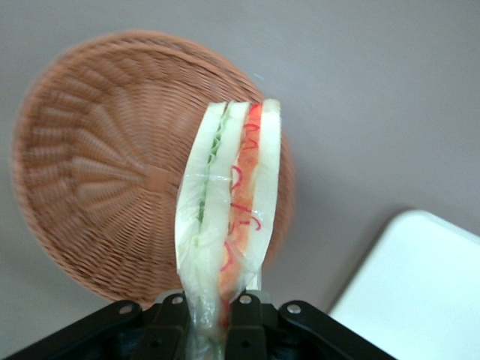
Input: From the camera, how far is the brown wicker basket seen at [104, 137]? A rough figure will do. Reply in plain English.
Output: It's roughly 33 centimetres from the lens.
